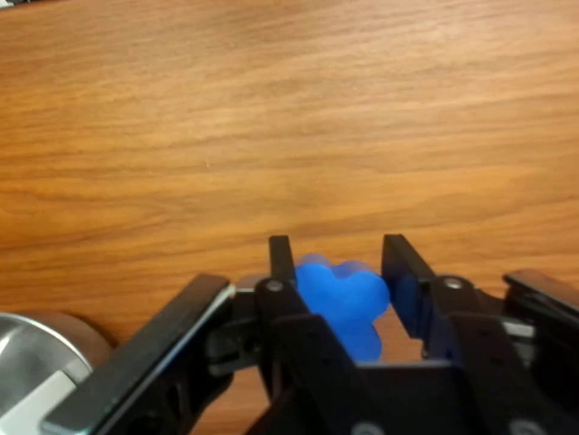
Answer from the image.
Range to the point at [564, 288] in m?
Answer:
0.122 m
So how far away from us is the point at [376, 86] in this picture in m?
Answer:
0.239 m
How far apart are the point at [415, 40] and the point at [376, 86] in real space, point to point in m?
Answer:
0.030 m
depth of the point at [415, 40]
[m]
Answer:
0.237 m
